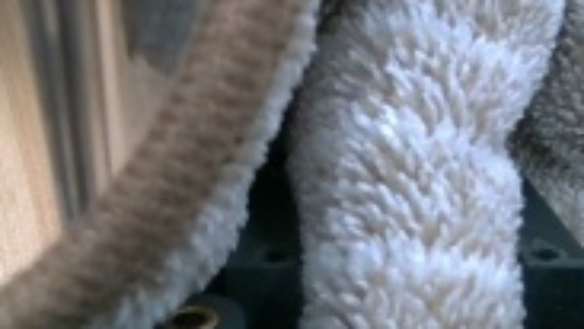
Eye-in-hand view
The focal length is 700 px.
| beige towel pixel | column 473, row 94 |
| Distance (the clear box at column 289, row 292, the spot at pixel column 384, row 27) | No clear box in view. |
